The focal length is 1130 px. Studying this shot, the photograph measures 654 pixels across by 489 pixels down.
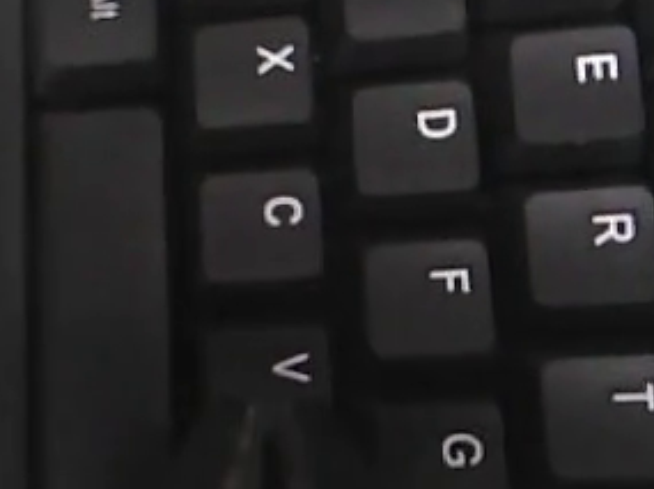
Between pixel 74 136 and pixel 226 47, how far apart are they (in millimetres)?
22

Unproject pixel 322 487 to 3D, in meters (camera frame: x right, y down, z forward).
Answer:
(0.000, 0.020, 0.095)

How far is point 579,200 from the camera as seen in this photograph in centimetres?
13.3

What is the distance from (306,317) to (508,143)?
3.2 centimetres

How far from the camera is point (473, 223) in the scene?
0.135 m

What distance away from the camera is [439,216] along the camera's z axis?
13.6 centimetres

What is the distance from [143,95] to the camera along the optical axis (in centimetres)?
14.1

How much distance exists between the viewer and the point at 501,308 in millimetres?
133

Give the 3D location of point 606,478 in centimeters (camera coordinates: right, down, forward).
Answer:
(3.1, 2.6, 12.8)

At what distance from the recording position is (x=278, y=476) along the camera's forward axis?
3.86 inches

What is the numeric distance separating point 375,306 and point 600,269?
26mm

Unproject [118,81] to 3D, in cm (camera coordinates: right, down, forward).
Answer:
(-2.6, -2.1, 14.1)

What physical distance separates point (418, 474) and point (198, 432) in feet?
0.111

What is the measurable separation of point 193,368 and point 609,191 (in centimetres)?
5.3

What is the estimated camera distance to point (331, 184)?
137 millimetres

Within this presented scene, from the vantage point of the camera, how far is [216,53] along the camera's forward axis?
139 mm

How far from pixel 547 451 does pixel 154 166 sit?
0.186ft

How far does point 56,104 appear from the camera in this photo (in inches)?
5.59
